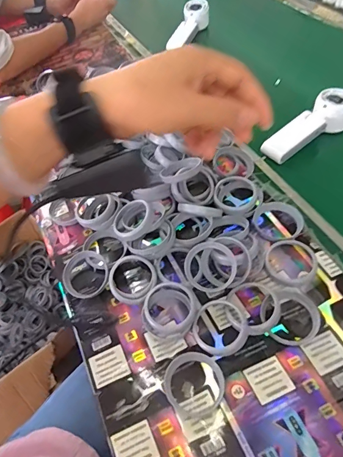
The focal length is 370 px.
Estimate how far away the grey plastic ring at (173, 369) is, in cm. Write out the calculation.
Opposite edges: (193, 351), (193, 419)
Real span ≈ 6.9 cm
Span in pixels = 419 - 351 = 68 px
Depth = focal length × real span / span in pixels = 370 × 6.9 / 68 = 37.5 cm
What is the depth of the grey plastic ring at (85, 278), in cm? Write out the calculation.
Opposite edges: (85, 250), (85, 299)
Real span ≈ 6.3 cm
Span in pixels = 299 - 250 = 49 px
Depth = focal length × real span / span in pixels = 370 × 6.3 / 49 = 47.6 cm
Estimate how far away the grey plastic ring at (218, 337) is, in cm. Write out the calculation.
Opposite edges: (220, 298), (220, 358)
Real span ≈ 6.4 cm
Span in pixels = 358 - 298 = 60 px
Depth = focal length × real span / span in pixels = 370 × 6.4 / 60 = 39.5 cm
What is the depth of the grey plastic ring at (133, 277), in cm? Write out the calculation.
Opposite edges: (132, 255), (132, 304)
Real span ≈ 6.0 cm
Span in pixels = 304 - 255 = 49 px
Depth = focal length × real span / span in pixels = 370 × 6.0 / 49 = 45.3 cm
